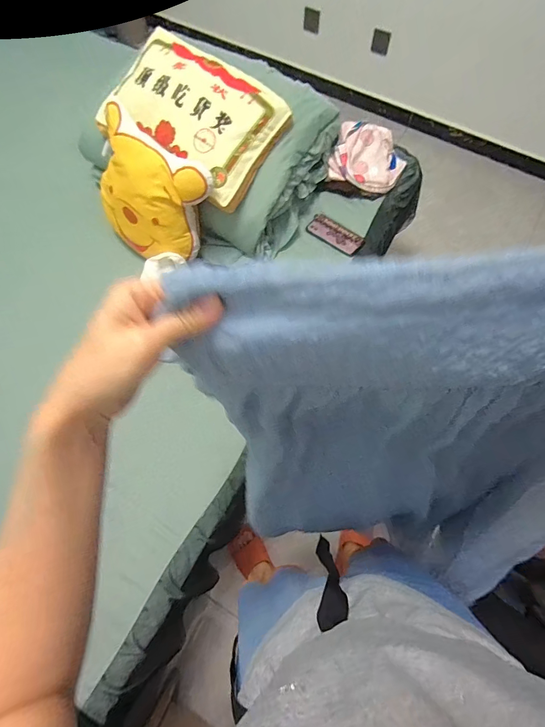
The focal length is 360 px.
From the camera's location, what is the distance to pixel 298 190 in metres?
1.020

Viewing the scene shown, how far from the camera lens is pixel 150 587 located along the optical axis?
2.459ft

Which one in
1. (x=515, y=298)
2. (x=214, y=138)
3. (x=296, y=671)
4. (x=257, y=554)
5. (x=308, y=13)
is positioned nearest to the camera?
(x=515, y=298)

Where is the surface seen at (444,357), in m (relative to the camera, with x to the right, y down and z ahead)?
(0.117, -0.004, 0.246)

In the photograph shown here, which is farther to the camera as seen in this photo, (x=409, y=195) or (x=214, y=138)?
(x=409, y=195)

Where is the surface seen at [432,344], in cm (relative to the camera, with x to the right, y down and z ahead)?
(10.7, -1.3, 24.0)

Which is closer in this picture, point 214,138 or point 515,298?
point 515,298

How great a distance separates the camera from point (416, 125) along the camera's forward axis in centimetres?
207.4

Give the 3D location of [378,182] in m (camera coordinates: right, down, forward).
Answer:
(0.320, -0.548, 1.093)

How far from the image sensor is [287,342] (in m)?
0.245

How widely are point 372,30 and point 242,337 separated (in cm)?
255.2

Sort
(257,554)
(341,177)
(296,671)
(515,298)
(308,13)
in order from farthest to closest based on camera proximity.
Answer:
1. (308,13)
2. (257,554)
3. (341,177)
4. (296,671)
5. (515,298)

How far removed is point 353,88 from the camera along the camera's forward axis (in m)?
2.180

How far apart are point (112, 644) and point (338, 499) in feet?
1.885

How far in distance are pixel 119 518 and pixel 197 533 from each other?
16.8cm

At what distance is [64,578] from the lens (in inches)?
9.76

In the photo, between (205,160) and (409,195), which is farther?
(409,195)

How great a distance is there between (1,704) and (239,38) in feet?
9.744

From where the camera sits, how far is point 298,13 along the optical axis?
2053mm

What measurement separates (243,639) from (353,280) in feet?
1.770

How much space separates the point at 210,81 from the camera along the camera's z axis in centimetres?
88.3

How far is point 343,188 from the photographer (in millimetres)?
1101

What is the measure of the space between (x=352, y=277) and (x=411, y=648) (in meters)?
0.262
